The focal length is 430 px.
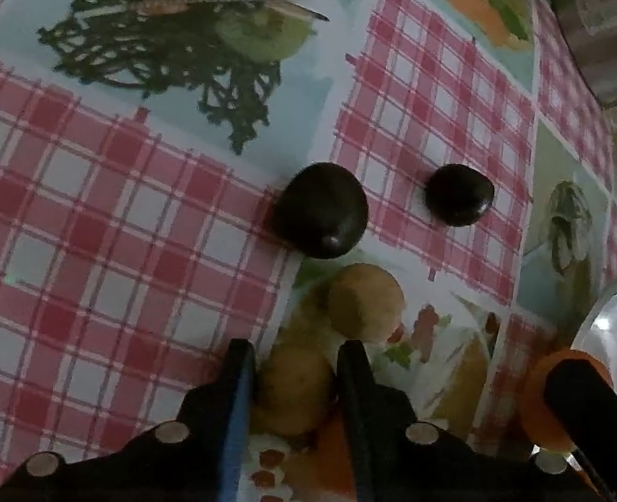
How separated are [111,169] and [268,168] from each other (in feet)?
0.163

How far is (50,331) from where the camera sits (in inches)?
3.96

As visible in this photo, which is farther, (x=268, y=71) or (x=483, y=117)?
(x=483, y=117)

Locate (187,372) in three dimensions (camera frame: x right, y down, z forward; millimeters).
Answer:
(-36, 36, 120)

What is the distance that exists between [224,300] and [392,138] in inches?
3.55

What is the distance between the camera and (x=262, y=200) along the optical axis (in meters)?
0.135

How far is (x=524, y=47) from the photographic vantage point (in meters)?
0.223

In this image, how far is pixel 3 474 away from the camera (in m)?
0.088

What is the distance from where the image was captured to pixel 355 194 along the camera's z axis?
0.413 feet

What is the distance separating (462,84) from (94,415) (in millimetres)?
204

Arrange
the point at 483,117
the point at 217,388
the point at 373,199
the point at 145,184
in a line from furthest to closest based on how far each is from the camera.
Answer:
the point at 483,117, the point at 373,199, the point at 145,184, the point at 217,388

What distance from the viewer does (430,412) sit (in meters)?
0.168

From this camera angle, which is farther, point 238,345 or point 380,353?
point 380,353

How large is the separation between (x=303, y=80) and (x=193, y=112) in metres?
0.043

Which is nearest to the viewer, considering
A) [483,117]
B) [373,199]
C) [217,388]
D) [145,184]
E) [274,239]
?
[217,388]

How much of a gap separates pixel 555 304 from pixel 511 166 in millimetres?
88

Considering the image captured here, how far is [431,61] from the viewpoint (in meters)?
0.178

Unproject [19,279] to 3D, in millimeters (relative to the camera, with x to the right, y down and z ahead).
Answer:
(-78, 8, 97)

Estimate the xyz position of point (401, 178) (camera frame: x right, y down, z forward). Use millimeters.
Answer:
(36, -28, 164)

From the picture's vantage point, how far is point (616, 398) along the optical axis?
0.099 meters

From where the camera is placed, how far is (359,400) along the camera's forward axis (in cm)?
9.3

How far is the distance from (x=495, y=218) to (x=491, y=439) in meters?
0.111

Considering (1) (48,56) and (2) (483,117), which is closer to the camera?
(1) (48,56)
